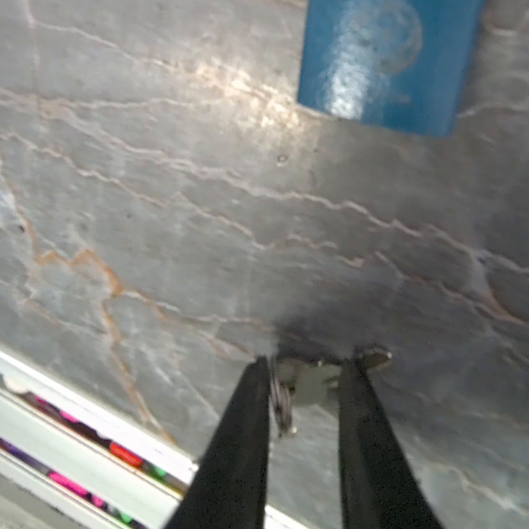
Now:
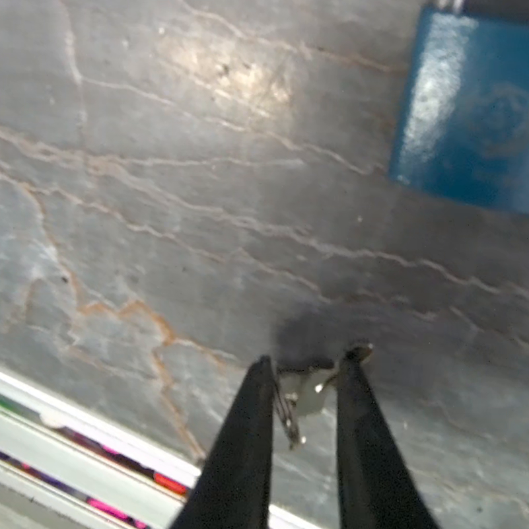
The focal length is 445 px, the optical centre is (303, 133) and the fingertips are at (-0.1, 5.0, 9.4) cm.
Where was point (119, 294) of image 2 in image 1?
[70, 243]
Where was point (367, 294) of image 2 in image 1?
[297, 239]
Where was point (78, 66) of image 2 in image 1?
[32, 10]
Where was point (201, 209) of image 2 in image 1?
[143, 152]
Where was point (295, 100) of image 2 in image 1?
[222, 39]
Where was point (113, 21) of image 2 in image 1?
out of view
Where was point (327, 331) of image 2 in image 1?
[262, 280]
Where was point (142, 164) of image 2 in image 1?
[89, 107]
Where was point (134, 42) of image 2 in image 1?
out of view
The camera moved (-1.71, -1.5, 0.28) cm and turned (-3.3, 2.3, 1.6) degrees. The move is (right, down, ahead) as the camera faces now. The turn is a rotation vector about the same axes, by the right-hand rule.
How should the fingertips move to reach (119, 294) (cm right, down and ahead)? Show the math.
Match in image 1: (70, 243)
Lens distortion: small
Without the rotation = (70, 243) rotated by (3.3, -2.3, -1.6) degrees = (53, 225)
Parallax in y = 225 - 294 = -69 px
Pixels from centre = 225 - 133 = 92 px
Depth = (focal length * move down - pixels from centre * move ahead) / parallax = (445 * (-1.5) - 92 * 0.28) / (-69) = (-667.5 - 25.76) / (-69) = -693.26 / (-69) = 10.0 cm
Right of the camera ~ -4.2 cm
Down from the camera ~ 3.4 cm
From the fingertips = (right, down, depth) - fingertips = (-4.2, 3.4, 10.0) - (-0.1, 5.0, 9.4) = (-4.1, -1.6, 0.6) cm
Would closing now pinch that exact spot? maybe
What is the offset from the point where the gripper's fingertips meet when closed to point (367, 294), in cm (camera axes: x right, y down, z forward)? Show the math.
Match in image 1: (297, 239)
Lens distortion: small
Without the rotation = (297, 239) rotated by (3.3, -2.3, -1.6) degrees = (282, 213)
Parallax in x = 282 - 367 = -85 px
Pixels from centre = 282 - 303 = -21 px
Depth = (focal length * move right - pixels from centre * move ahead) / parallax = (445 * (-1.71) - (-21) * 0.28) / (-85) = (-760.95 - (-5.88)) / (-85) = -755.07 / (-85) = 8.9 cm
Right of the camera ~ 1.3 cm
Down from the camera ~ 3.0 cm
From the fingertips = (right, down, depth) - fingertips = (1.3, 3.0, 8.9) - (-0.1, 5.0, 9.4) = (1.4, -2.0, -0.5) cm
Would closing now pinch that exact spot? no
